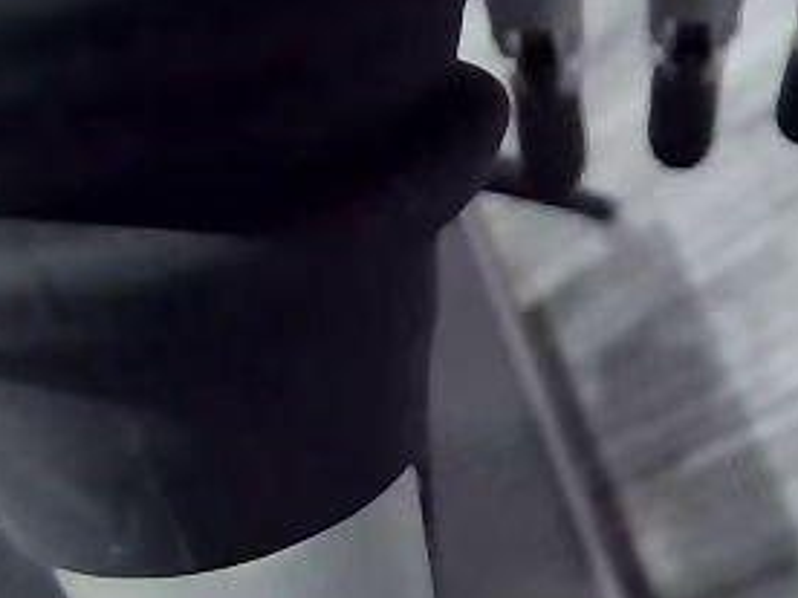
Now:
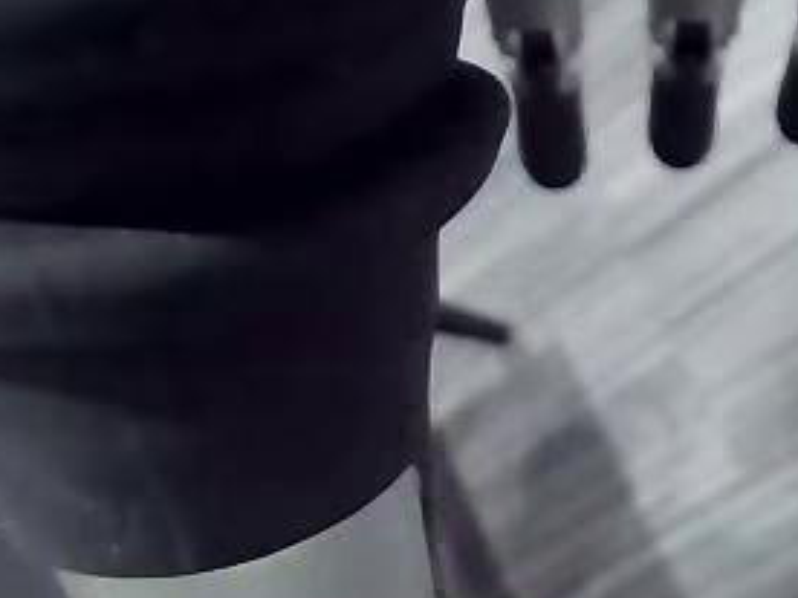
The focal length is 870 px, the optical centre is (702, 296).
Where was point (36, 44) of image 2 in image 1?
on the gripper
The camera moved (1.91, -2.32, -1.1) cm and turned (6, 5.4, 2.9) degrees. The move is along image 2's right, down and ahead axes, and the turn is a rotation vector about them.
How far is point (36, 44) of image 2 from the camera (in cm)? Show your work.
Same point in image 1: it moves with the camera, so can't triangulate
Estimated depth ≈ 4.3 cm
